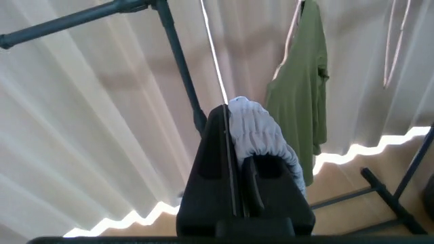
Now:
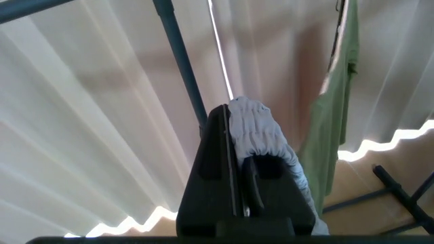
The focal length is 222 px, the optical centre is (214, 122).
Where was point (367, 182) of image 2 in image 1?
[354, 183]
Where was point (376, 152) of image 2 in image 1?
[364, 156]
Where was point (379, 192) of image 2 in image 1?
[365, 192]
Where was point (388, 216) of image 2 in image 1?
[372, 214]
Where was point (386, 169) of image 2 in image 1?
[373, 171]
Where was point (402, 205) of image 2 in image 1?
[386, 203]
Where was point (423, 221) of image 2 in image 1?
[404, 218]
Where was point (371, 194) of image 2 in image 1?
[358, 194]
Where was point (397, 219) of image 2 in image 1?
[380, 216]
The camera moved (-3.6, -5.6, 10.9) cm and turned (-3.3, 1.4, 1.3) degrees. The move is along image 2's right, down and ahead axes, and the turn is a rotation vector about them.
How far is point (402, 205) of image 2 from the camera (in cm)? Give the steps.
In image 1: (386, 203)
Lens distortion: small
Without the rotation = (386, 203) rotated by (3.3, -1.4, -1.3) degrees = (376, 184)
Shift in x = 376 - 402 = -26 px
Pixels from centre = 376 - 214 = 162 px
Depth = (focal length * move right - pixels from centre * move ahead) / shift = (222 * (-3.6) - 162 * 10.9) / (-26) = (-799.2 - 1765.8) / (-26) = -2565 / (-26) = 98.7 cm
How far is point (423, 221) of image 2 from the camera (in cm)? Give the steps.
In image 1: (404, 218)
Lens distortion: small
Without the rotation = (404, 218) rotated by (3.3, -1.4, -1.3) degrees = (393, 197)
Shift in x = 393 - 423 = -30 px
Pixels from centre = 393 - 214 = 179 px
Depth = (focal length * move right - pixels from centre * move ahead) / shift = (222 * (-3.6) - 179 * 10.9) / (-30) = (-799.2 - 1951.1) / (-30) = -2750.3 / (-30) = 91.7 cm
